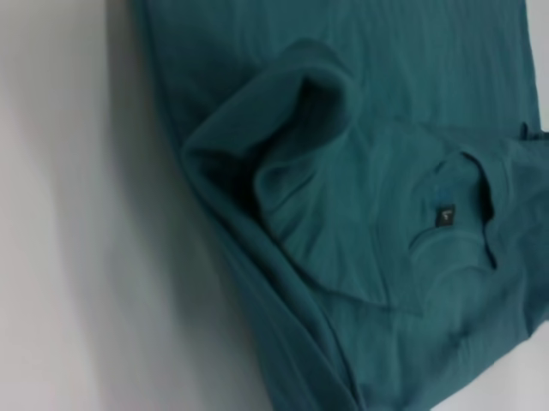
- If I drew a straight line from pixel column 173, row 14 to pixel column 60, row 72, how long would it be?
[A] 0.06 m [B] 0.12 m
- A
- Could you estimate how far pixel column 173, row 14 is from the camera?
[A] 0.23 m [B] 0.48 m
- A
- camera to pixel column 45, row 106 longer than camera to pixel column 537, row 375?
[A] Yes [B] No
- B
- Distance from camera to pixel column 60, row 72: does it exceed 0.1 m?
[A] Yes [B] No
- A
